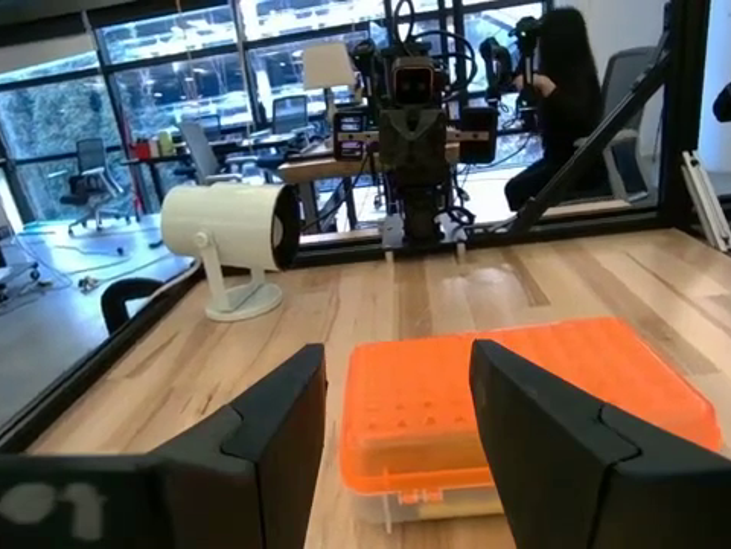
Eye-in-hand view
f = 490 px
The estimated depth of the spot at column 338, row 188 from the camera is 279 cm.
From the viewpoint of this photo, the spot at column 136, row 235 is 439 cm away.
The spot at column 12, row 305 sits 351 cm from the camera.
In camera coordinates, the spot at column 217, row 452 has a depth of 6 cm.
